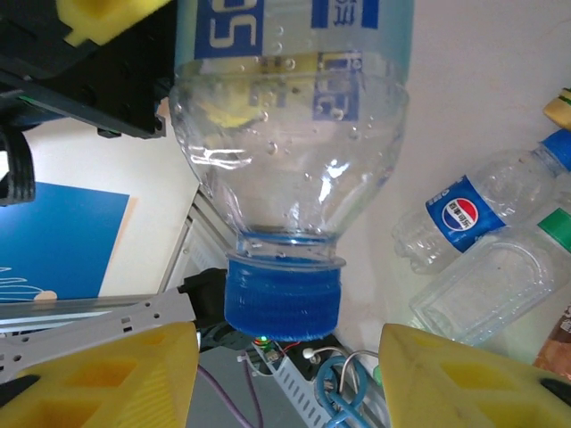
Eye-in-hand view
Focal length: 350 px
What depth does the camera see the spot at 446,246 at?
about 11.4 inches
The spot at 559,226 vs the spot at 111,26, which is nearer the lens?
the spot at 111,26
How much more remote from the camera is the spot at 561,293 than the spot at 126,67?
about 6.1 inches
how much deeper in the frame is the spot at 434,178 than the spot at 527,206
about 3.6 inches
How far off is the spot at 434,178 from the spot at 111,26?
about 13.4 inches
